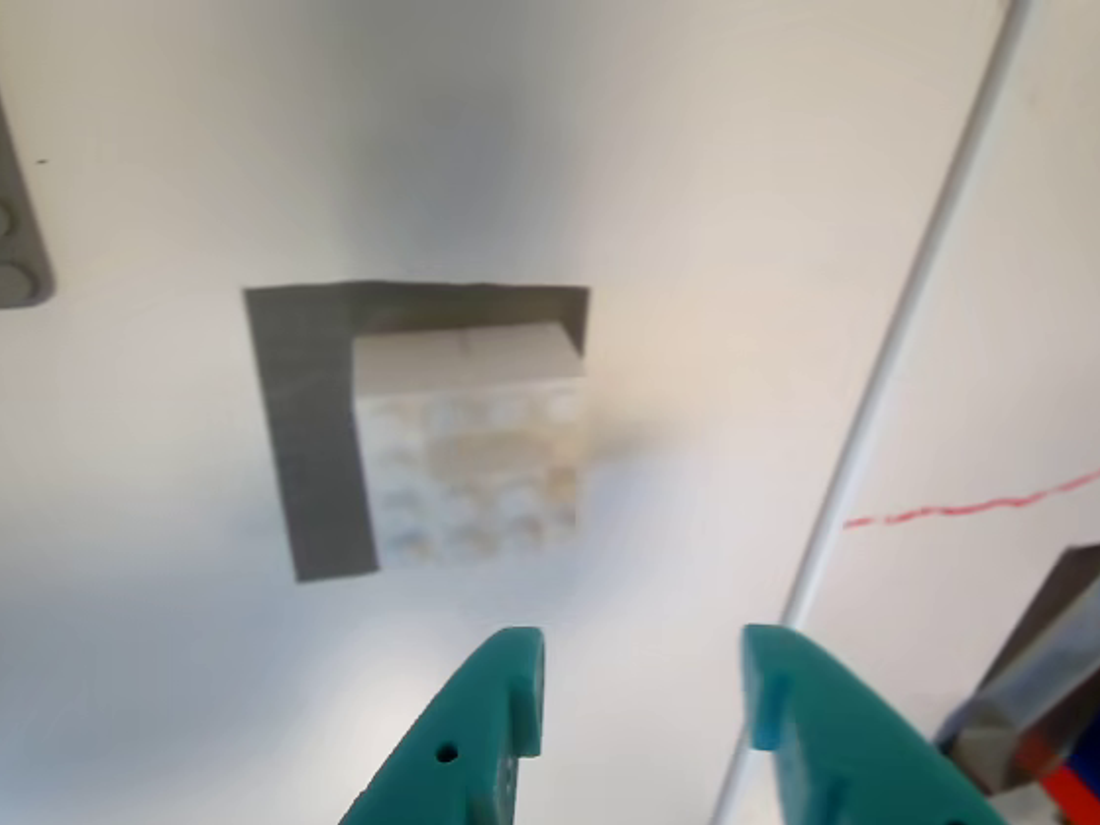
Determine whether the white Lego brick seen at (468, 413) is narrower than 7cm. Yes
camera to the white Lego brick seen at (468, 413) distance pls Roughly 89mm from the viewpoint.
